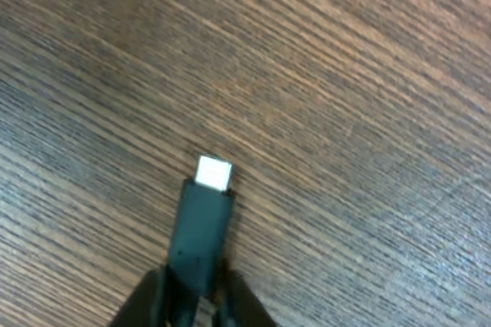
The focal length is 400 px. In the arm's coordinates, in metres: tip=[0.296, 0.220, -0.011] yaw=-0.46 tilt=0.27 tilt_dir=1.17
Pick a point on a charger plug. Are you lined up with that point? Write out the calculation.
Charger plug: pixel (203, 229)
Going straight down, the gripper lands at: (192, 289)
Error right in the picture: about 0.003 m
Error up in the picture: about 0.016 m
Picture right, in the arm's axes = (cos(yaw), sin(yaw)) = (cos(-0.46), sin(-0.46)) = (0.896, -0.444)
Picture up, in the arm's axes = (-sin(yaw), cos(yaw)) = (0.444, 0.896)
Move = error right * picture right + error up * picture up = 0.003 * (0.896, -0.444) + 0.016 * (0.444, 0.896) = (0.010, 0.013) m
Target = tip + move = (0.296, 0.220) + (0.010, 0.013) = (0.306, 0.233) m
Distance to move = sqrt(0.010^2 + 0.013^2) = 0.016 m
Lined up (within 0.02 m)? 0.016 < 0.02, so yes
